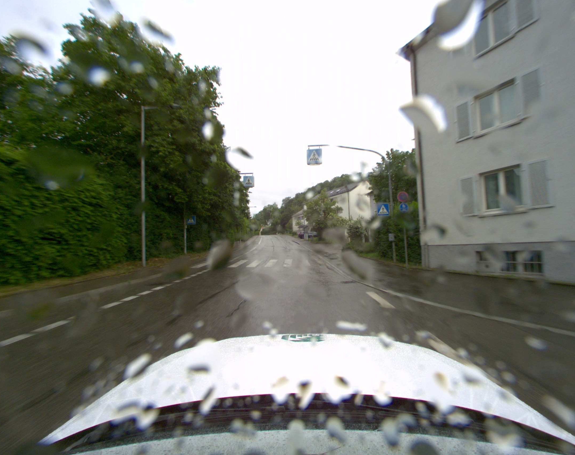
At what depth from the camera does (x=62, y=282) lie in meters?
8.57

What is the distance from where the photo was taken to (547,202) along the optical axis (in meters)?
7.16

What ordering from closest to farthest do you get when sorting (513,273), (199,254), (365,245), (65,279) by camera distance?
(513,273) < (65,279) < (365,245) < (199,254)

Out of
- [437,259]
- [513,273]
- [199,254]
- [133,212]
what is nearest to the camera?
[513,273]

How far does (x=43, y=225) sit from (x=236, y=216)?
75.3 feet

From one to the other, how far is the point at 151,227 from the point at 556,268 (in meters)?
16.9

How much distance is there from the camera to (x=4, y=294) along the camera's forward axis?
6.82 m

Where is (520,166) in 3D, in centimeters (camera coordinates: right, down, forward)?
(735, -189, 784)

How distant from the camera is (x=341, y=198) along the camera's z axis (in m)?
57.5

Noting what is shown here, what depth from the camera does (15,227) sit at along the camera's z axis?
754cm

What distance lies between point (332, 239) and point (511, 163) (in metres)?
34.5

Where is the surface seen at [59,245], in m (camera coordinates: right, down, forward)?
(-7.45, 0.59, 8.82)

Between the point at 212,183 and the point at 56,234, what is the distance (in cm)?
963

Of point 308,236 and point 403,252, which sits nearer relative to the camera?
point 403,252

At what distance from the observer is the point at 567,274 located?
6782 millimetres

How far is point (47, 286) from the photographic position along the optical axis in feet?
25.7

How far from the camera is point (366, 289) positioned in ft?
23.8

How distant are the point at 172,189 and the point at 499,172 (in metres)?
16.1

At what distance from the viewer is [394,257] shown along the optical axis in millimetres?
12012

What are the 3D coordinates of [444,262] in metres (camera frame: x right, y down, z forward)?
(6.13, 1.34, 9.72)

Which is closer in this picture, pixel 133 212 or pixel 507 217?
pixel 507 217

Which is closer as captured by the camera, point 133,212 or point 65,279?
point 65,279

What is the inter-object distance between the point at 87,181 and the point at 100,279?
12.5ft
